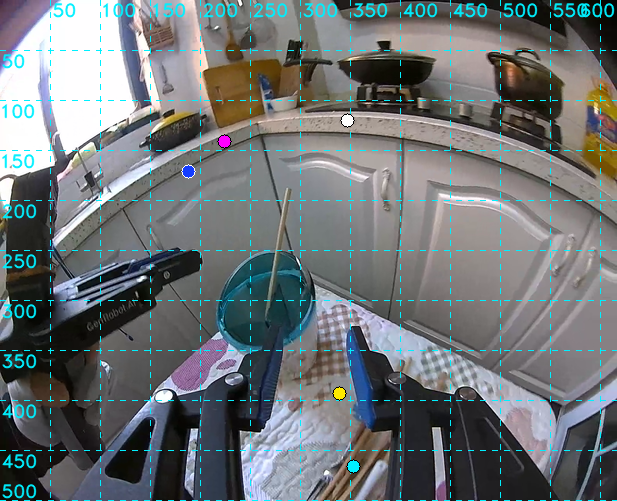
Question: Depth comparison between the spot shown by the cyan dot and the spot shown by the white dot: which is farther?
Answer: The spot shown by the white dot.

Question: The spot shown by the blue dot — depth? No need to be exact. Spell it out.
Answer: Five hundred twenty-nine millimetres.

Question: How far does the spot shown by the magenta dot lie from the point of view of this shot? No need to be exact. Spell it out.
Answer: Five hundred fifty millimetres.

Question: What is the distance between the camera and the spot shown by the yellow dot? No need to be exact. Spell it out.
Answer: Two hundred ninety-two millimetres.

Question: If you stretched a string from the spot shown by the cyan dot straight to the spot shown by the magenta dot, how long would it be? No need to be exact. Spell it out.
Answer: Seven hundred forty-three millimetres.

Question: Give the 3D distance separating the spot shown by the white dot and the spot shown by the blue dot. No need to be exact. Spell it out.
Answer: Four hundred twenty millimetres.

